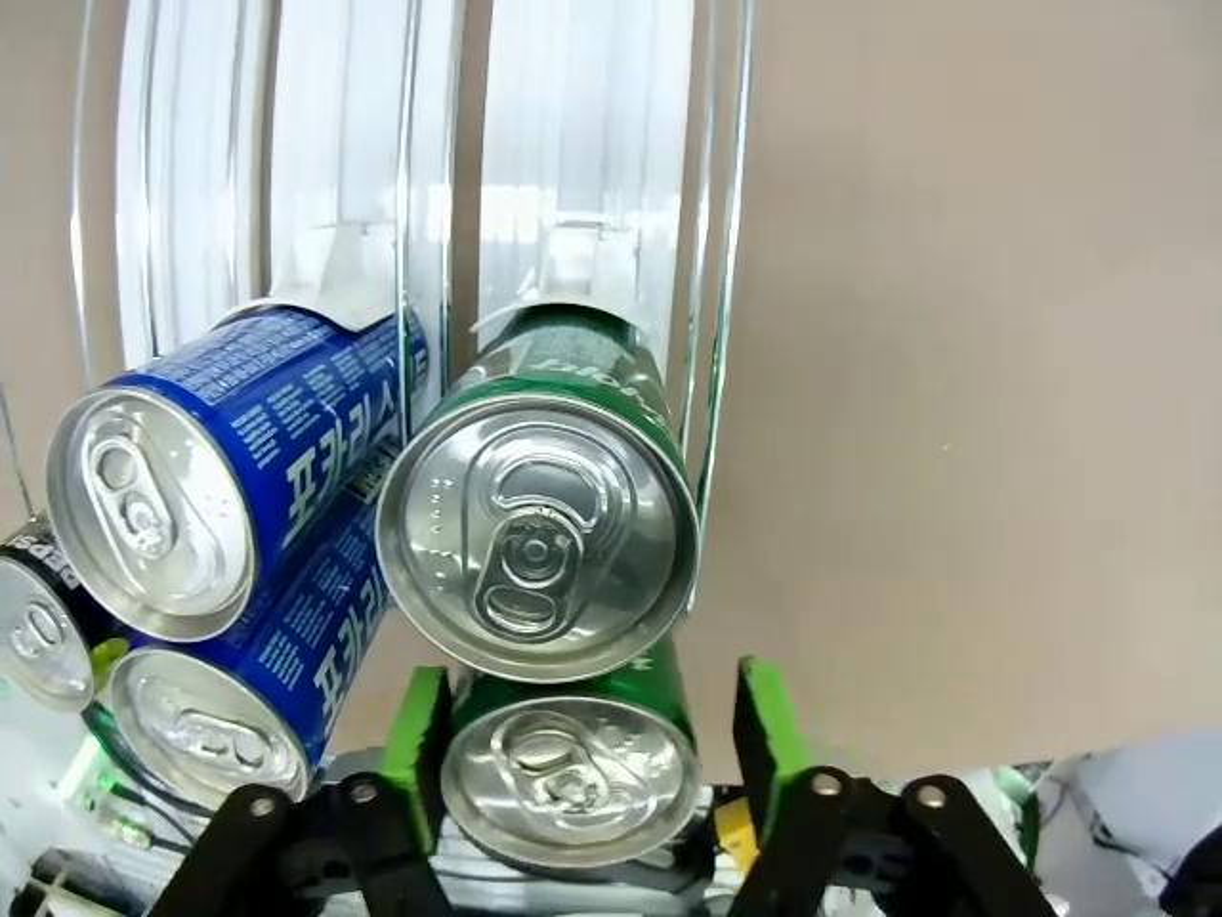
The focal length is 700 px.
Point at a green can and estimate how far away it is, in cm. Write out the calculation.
Pixel: (537, 511)
Edges: (437, 408), (684, 604)
Apparent span = sqrt((684 - 437)^2 + (604 - 408)^2) = 315 px
Physical span: about 5.0 cm
Distance = focal length * physical span / apparent span = 700 * 5.0 / 315 = 11.1 cm
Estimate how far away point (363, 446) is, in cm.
16.7
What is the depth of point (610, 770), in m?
0.115
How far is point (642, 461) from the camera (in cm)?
10.5
